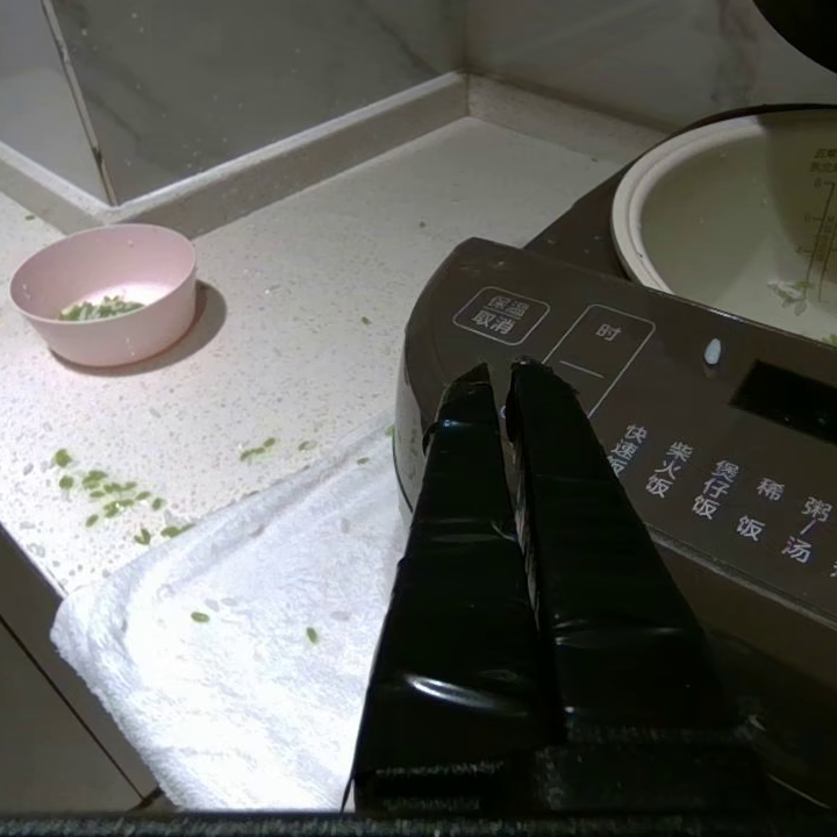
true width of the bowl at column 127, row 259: 12.1 centimeters
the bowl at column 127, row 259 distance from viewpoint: 54.6 centimeters
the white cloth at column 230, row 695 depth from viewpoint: 32.3 centimeters
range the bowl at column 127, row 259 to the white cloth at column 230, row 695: 35.8 centimeters
